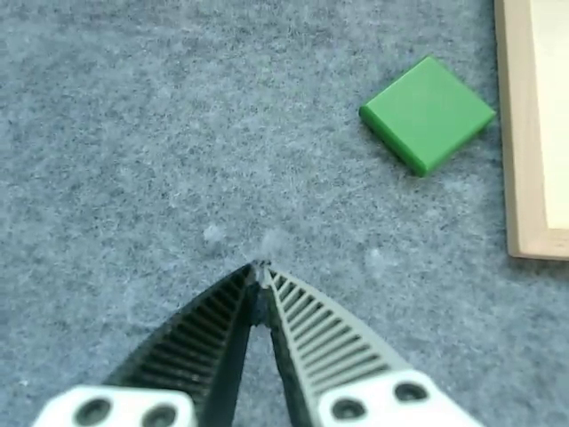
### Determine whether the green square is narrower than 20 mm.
no

